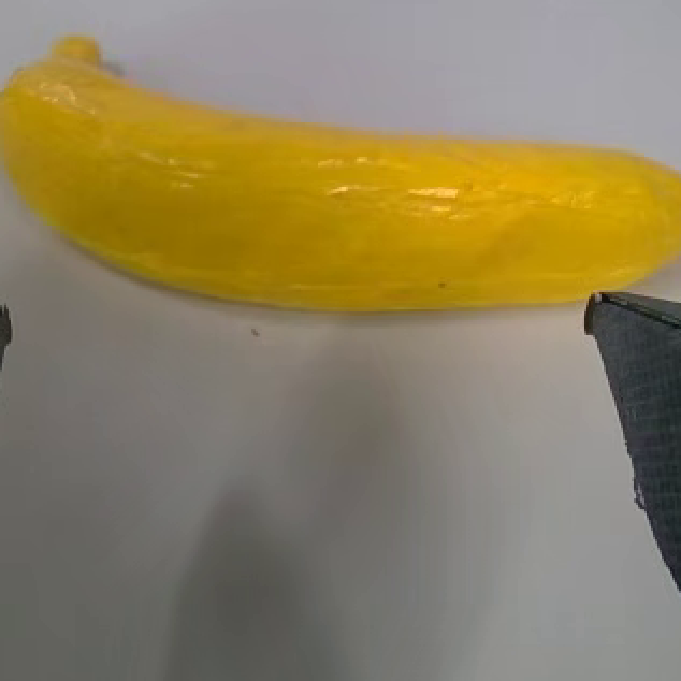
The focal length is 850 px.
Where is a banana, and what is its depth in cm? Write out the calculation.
Pixel: (200, 198)
Edges: (322, 309), (359, 132)
Size in pixels = √((359 - 322)² + (309 - 132)²) = 181 px
Physical size ≈ 3.2 cm
Depth = focal length · physical size / size in pixels = 850 · 3.2 / 181 = 15.0 cm
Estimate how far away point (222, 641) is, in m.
0.12
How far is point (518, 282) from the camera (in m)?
0.15
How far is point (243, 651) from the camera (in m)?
0.12
